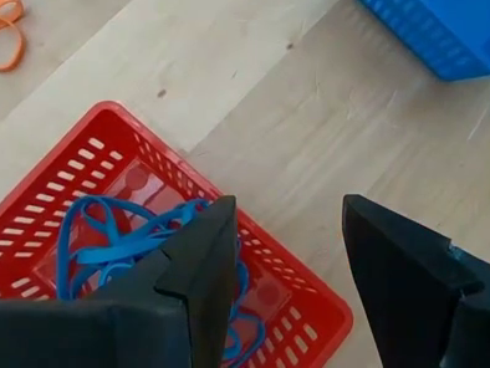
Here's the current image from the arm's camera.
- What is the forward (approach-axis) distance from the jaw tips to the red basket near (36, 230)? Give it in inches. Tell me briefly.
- Around 3.2 inches forward.
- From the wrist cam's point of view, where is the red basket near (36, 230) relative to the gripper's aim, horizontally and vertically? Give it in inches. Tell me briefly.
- 4.8 inches to the left and 2.2 inches down.
